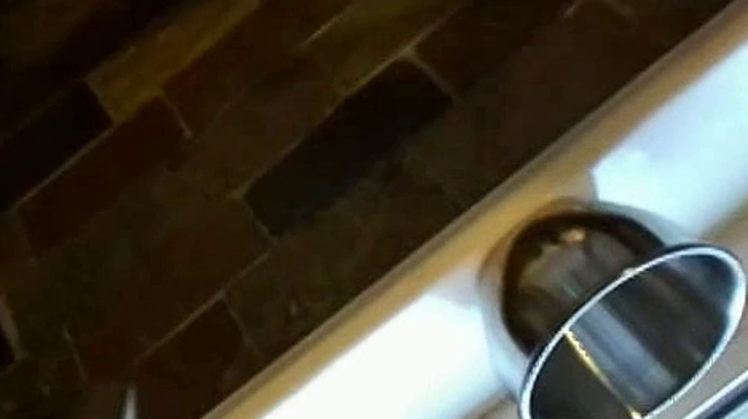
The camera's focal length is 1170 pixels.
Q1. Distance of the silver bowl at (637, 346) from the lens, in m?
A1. 0.441 metres or so.

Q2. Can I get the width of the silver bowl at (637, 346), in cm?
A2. 8.7 centimetres, roughly.

